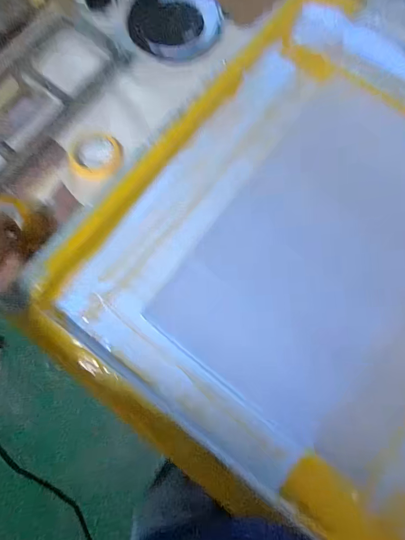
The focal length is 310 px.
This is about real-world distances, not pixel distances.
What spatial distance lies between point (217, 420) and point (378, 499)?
269mm

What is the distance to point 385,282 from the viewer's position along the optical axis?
0.53 metres

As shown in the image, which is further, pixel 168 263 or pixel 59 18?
pixel 59 18

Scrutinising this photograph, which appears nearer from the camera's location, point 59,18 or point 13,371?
point 13,371

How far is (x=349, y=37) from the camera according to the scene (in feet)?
2.15

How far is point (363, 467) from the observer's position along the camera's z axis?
0.49 m

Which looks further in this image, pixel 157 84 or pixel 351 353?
pixel 157 84

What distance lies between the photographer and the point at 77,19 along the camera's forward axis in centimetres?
68.6

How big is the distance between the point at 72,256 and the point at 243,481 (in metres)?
0.43

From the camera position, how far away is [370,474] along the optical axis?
0.48 metres

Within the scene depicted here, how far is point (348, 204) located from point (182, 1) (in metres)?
0.59

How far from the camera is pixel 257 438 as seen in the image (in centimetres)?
47.2

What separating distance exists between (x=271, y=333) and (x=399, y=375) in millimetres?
220

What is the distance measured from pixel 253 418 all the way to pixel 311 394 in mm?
146

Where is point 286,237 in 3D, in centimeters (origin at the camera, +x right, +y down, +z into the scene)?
(16.8, -6.5, 61.6)

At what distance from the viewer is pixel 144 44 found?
68.3cm

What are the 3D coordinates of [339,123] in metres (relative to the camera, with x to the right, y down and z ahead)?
(0.251, -0.268, 0.564)

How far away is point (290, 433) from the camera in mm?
554

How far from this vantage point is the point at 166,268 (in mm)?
574

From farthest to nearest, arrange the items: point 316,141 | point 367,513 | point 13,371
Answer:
1. point 316,141
2. point 367,513
3. point 13,371

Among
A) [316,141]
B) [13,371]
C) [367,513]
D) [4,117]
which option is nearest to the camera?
[13,371]

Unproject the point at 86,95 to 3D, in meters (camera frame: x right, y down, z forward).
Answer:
(-0.248, -0.373, 0.660)

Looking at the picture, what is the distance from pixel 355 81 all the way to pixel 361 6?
0.515ft
